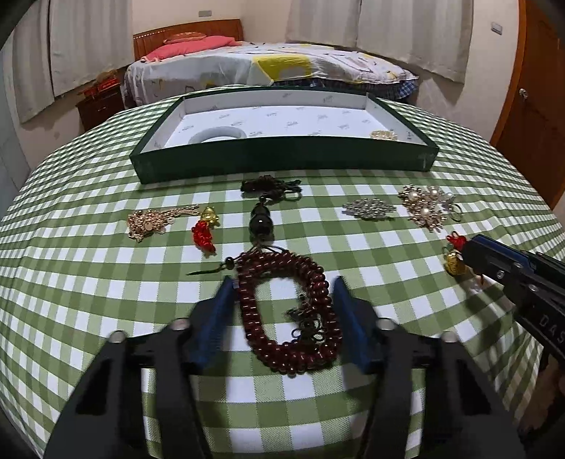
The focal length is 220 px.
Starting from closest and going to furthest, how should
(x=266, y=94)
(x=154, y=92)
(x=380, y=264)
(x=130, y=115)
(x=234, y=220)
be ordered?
(x=380, y=264), (x=234, y=220), (x=266, y=94), (x=130, y=115), (x=154, y=92)

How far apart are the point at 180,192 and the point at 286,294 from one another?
130mm

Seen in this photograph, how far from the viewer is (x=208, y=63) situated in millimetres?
578

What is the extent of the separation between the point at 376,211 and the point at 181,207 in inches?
6.27

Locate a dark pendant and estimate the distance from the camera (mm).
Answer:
(261, 224), 144 mm

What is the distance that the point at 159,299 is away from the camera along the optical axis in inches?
4.62

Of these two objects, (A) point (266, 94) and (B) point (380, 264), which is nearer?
(B) point (380, 264)

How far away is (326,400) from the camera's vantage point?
0.277 ft

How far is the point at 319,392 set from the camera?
8.8 cm

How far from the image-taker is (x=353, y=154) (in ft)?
0.651

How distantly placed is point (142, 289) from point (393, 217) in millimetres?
194

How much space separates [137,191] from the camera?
0.184 meters

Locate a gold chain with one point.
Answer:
(154,220)

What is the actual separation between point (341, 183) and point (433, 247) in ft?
0.325

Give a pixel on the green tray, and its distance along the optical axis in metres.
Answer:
(284,162), 0.199 metres

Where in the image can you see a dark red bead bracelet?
(248, 311)

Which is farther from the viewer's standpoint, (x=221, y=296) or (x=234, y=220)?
(x=234, y=220)

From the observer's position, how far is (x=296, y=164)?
0.663 ft

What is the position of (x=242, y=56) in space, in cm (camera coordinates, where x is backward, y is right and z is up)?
(-50.3, -11.9, 50.7)

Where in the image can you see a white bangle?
(217, 134)

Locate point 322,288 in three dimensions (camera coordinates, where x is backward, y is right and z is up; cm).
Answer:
(-11.5, 2.1, -3.2)

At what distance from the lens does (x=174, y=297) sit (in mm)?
119
